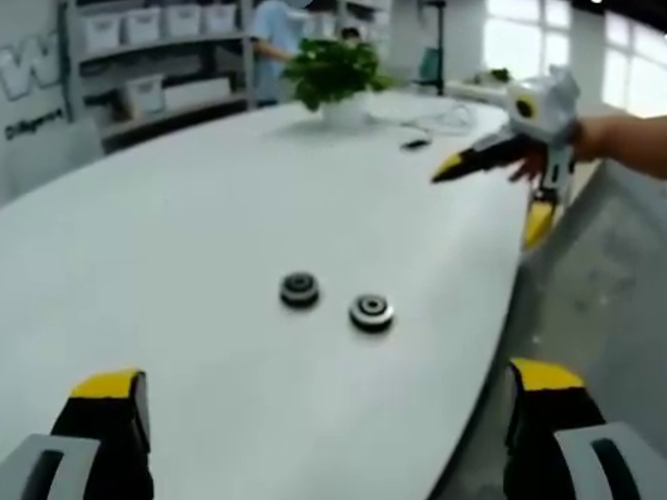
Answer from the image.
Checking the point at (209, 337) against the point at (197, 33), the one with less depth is the point at (209, 337).
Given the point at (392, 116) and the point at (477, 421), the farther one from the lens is the point at (392, 116).
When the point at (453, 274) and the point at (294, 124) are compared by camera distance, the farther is the point at (294, 124).
